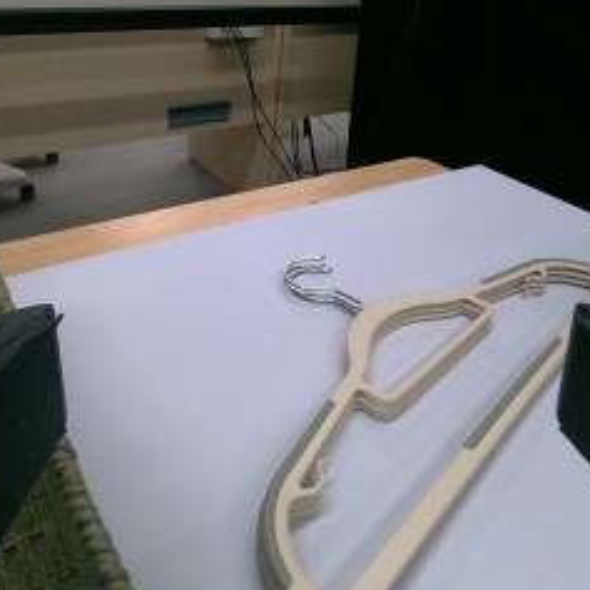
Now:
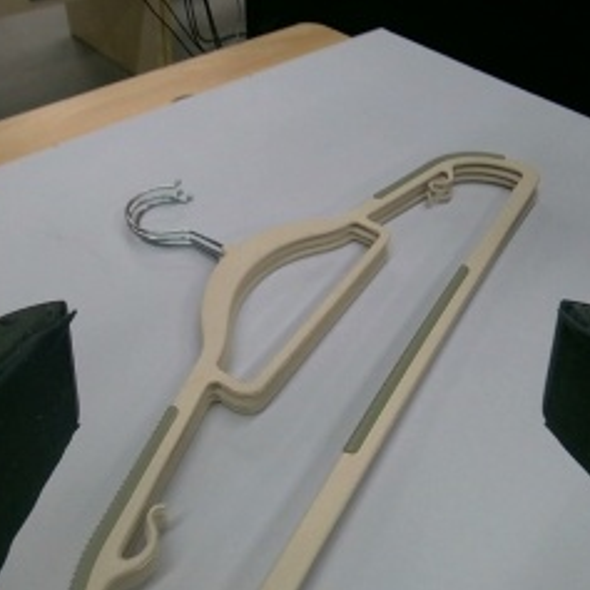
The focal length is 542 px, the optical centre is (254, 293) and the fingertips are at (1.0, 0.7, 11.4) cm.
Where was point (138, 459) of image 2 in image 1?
[307, 429]
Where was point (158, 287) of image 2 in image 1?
[308, 328]
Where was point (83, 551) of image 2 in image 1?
[271, 480]
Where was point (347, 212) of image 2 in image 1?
[458, 291]
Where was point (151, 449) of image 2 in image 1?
[316, 425]
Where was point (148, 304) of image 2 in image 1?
[302, 337]
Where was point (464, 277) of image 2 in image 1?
[557, 346]
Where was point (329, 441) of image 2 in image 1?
[449, 446]
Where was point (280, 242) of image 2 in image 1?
[406, 305]
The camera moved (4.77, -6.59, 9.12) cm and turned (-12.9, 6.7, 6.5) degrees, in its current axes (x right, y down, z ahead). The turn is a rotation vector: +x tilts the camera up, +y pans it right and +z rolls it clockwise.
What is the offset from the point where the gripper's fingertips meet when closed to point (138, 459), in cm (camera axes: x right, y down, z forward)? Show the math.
Match in image 1: (307, 429)
Lens distortion: small
Corrected for the turn = (307, 429) rotated by (12.9, -6.7, -6.5) degrees = (250, 301)
Shift in y = 301 - 459 = -158 px
Pixels from centre = 301 - 293 = 8 px
Depth = (focal length * move down - pixels from centre * move ahead) / shift = (542 * (-6.59) - 8 * 9.12) / (-158) = (-3571.78 - 72.96) / (-158) = -3644.74 / (-158) = 23.1 cm
Right of the camera = (x - centre x) * depth / focal length = (138 - 254) * 23.1 / 542 = -4.9 cm
Down from the camera = (y - centre y) * depth / focal length = (459 - 293) * 23.1 / 542 = 7.1 cm
Offset = (right, down, depth) - fingertips = (-4.9, 7.1, 23.1) - (1.0, 0.7, 11.4) = (-5.9, 6.4, 11.7) cm
If I closed now, would that point be between the fingertips? no
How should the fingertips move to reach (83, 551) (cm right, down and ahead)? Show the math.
Match in image 1: (271, 480)
Lens distortion: small
Corrected for the turn = (271, 480) rotated by (12.9, -6.7, -6.5) degrees = (221, 352)
Shift in y = 352 - 551 = -199 px
Pixels from centre = 352 - 293 = 59 px
Depth = (focal length * move down - pixels from centre * move ahead) / shift = (542 * (-6.59) - 59 * 9.12) / (-199) = (-3571.78 - 538.08) / (-199) = -4109.86 / (-199) = 20.7 cm
Right of the camera = (x - centre x) * depth / focal length = (83 - 254) * 20.7 / 542 = -6.5 cm
Down from the camera = (y - centre y) * depth / focal length = (551 - 293) * 20.7 / 542 = 9.9 cm
Offset = (right, down, depth) - fingertips = (-6.5, 9.9, 20.7) - (1.0, 0.7, 11.4) = (-7.5, 9.2, 9.3) cm
If I closed now, would that point be between the fingertips? no
